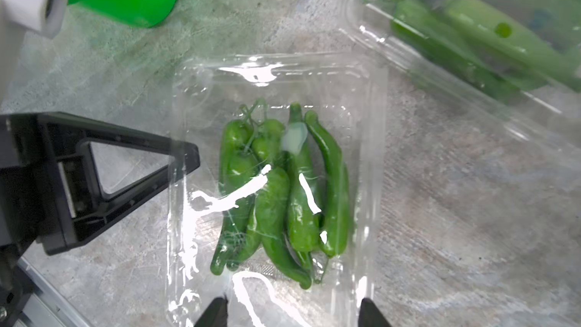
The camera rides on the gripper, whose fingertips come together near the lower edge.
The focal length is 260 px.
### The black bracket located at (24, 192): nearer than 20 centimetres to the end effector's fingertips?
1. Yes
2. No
1. Yes

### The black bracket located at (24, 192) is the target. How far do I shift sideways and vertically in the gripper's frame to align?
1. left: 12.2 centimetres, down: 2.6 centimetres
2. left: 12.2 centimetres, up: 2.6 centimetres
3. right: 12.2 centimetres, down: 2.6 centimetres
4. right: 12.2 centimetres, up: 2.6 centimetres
2. left: 12.2 centimetres, up: 2.6 centimetres

